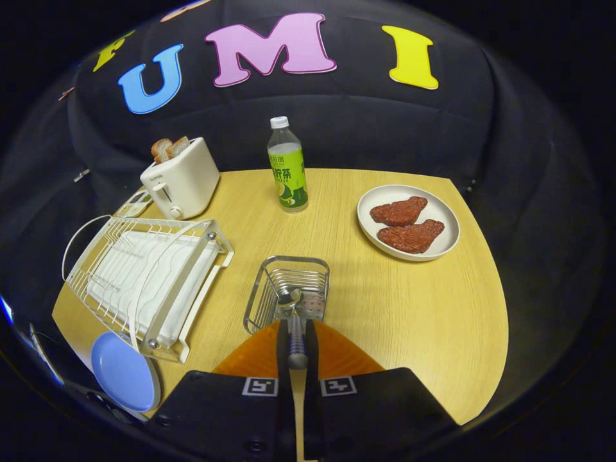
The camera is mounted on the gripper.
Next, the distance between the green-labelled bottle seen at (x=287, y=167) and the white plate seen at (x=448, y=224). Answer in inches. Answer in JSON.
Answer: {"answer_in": 13.2}
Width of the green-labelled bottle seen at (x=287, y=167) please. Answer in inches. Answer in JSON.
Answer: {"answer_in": 2.3}
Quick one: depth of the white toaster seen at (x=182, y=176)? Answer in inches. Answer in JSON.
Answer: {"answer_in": 15.1}
